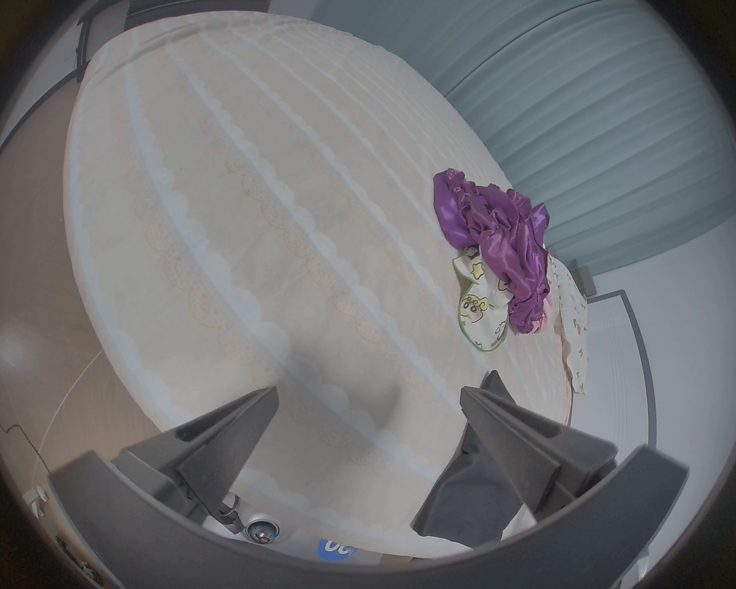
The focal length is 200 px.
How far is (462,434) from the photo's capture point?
18.7 centimetres

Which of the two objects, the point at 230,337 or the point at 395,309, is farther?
the point at 395,309

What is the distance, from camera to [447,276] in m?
0.24

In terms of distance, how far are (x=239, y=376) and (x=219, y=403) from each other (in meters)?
0.02

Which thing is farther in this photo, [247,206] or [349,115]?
[349,115]

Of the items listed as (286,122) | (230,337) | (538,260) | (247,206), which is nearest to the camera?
(230,337)

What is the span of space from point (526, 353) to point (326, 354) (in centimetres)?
43.9

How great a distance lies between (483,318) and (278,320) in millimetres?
240

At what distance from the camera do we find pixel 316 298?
5.53 inches

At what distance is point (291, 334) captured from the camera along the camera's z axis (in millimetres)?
124

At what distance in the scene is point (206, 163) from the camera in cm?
11.2

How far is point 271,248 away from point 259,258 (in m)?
0.01

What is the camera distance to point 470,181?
0.966ft

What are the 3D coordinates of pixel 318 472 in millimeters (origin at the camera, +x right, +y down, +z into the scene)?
(-33, 121, 105)

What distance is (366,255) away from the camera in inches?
6.93

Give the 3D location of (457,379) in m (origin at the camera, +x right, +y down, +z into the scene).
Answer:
(0.104, 0.096, 0.204)

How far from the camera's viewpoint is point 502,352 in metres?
0.28

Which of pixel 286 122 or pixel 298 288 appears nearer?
pixel 298 288

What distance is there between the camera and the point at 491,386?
0.711 ft

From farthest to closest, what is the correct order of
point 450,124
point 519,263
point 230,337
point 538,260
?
point 450,124, point 538,260, point 519,263, point 230,337

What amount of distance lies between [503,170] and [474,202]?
1.36 meters

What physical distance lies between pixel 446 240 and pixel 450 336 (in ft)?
0.43

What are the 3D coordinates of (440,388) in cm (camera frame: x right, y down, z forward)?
(7.5, 9.6, 18.6)
